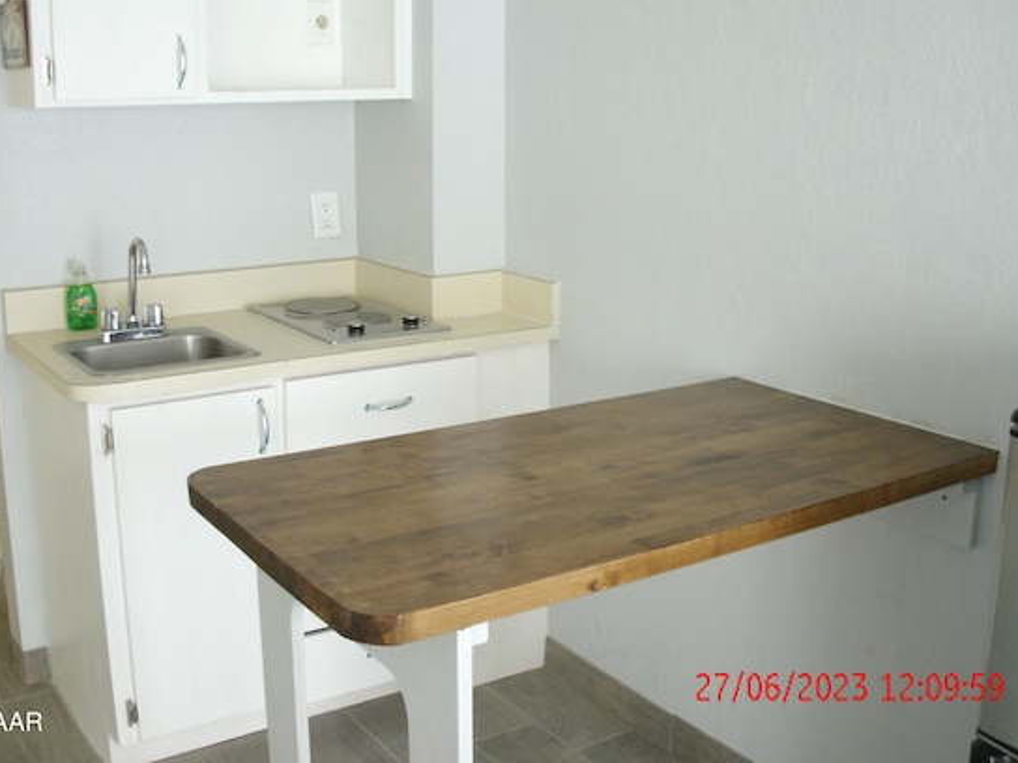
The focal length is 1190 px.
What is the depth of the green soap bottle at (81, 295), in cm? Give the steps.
Endpoints: (79, 260), (82, 330)
True size: about 17.6 cm
Size in pixels = sqrt((82 - 79)^2 + (330 - 260)^2) = 70 px
Depth = focal length * true size / size in pixels = 1190 * 17.6 / 70 = 299.2 cm
